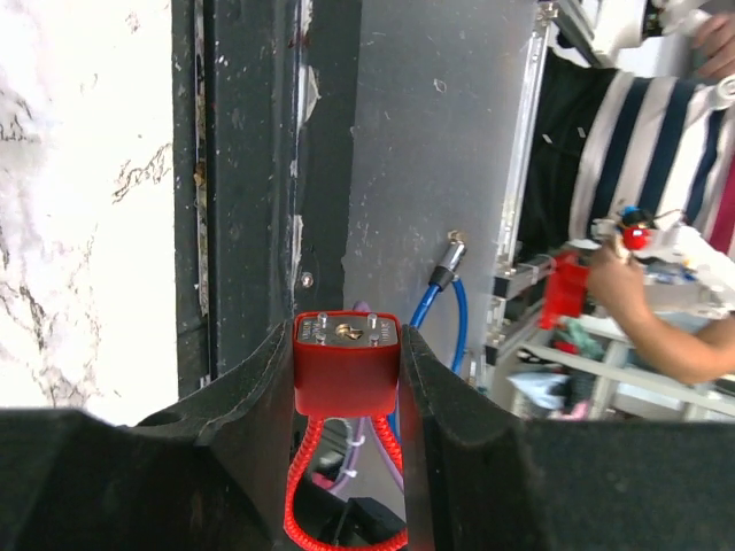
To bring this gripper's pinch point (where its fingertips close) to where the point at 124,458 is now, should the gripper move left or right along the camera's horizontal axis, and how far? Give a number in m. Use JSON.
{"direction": "left", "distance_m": 0.018}

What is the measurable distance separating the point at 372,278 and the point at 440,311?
171 mm

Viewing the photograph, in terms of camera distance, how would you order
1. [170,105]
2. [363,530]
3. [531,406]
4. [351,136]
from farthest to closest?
1. [531,406]
2. [351,136]
3. [363,530]
4. [170,105]

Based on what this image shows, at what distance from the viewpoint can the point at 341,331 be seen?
136mm

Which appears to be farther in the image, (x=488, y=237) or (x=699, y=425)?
(x=488, y=237)

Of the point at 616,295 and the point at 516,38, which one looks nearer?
the point at 516,38

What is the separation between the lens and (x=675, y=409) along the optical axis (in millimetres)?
1713

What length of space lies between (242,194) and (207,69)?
2.80 inches

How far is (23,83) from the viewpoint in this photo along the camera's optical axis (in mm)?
174

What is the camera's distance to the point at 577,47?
0.782 metres

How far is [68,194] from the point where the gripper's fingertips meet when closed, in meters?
0.146

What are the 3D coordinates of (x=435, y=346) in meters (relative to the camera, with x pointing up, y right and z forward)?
(-0.082, 0.082, 0.567)

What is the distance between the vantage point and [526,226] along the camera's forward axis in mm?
1010

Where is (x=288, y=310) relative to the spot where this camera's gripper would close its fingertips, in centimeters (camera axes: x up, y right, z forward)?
(-0.3, -5.3, 17.9)

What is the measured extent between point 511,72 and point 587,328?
149.6cm

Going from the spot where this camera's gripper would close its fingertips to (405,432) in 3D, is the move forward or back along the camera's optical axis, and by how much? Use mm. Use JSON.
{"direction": "back", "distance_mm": 35}

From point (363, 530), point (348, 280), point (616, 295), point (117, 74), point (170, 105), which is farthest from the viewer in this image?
point (616, 295)

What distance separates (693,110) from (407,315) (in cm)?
74.5

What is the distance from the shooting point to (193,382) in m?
0.278

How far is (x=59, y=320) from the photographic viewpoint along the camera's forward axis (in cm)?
20.3

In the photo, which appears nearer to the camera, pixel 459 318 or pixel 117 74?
pixel 117 74

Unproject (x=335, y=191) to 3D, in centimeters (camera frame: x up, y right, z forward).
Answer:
(6.8, -2.6, 34.3)

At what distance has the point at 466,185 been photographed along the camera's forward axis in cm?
54.0

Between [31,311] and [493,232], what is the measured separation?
56.6 cm

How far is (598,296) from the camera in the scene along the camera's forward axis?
854mm

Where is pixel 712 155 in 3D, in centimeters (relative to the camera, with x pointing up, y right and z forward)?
(23.1, 62.9, 81.8)

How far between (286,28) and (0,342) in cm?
22.6
